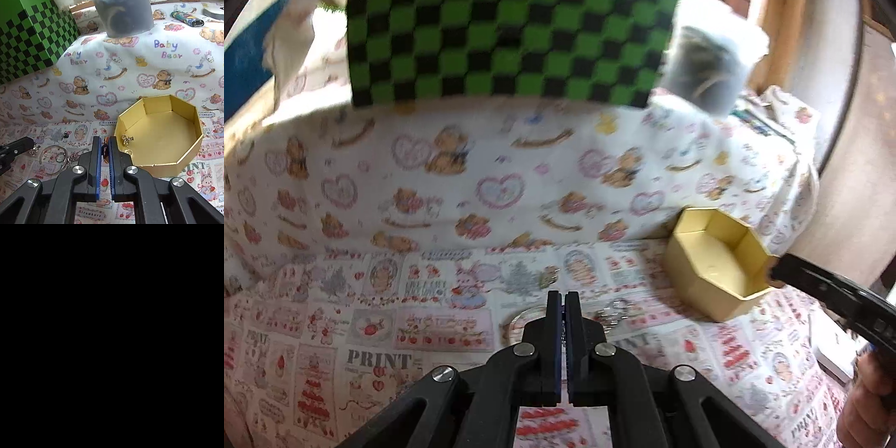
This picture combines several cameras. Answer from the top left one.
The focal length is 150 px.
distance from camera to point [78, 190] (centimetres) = 6.9
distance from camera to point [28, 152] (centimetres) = 27.7
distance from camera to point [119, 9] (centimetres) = 16.0
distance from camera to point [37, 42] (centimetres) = 16.6
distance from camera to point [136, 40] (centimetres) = 17.3
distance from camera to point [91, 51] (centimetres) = 19.4
